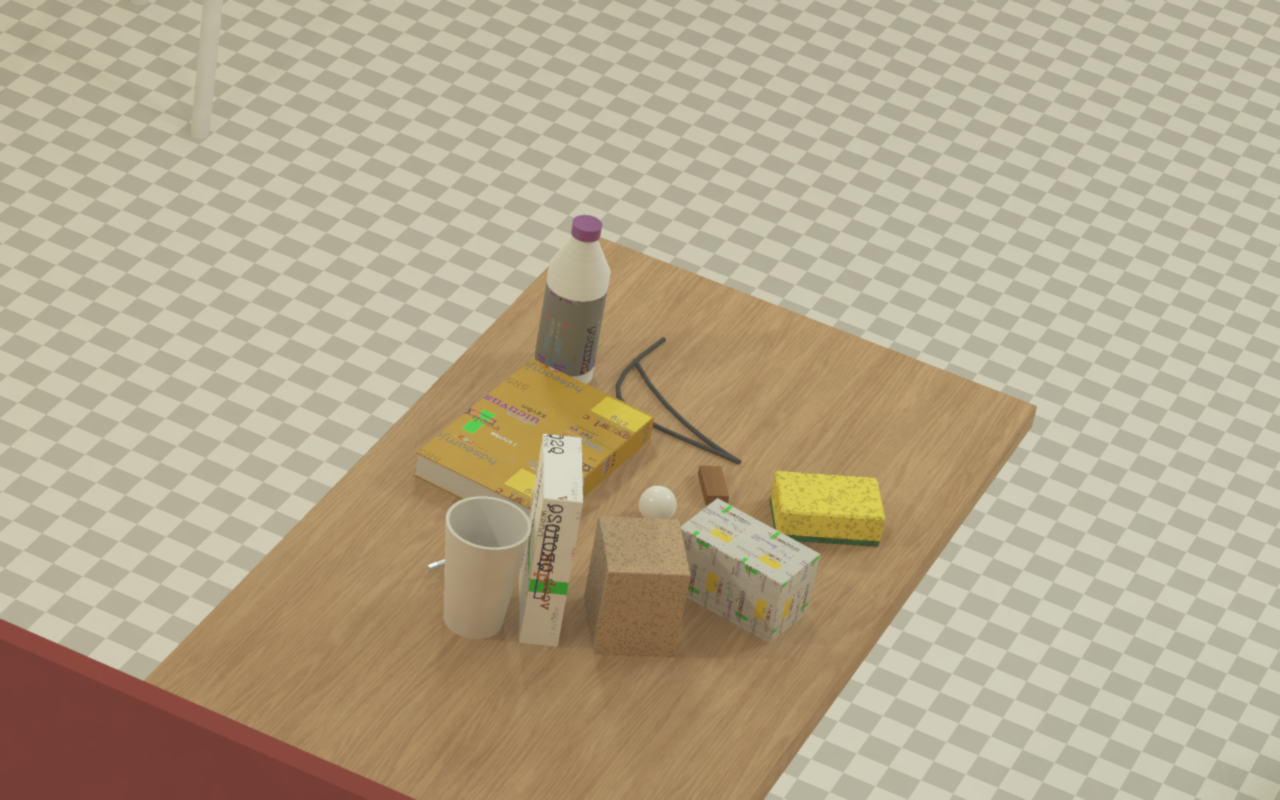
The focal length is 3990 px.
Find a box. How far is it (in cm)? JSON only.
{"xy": [636, 586], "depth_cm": 364.4}
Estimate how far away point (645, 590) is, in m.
3.65
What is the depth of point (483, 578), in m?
3.63
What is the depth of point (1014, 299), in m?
5.83
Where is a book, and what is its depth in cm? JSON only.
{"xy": [515, 430], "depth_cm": 390.4}
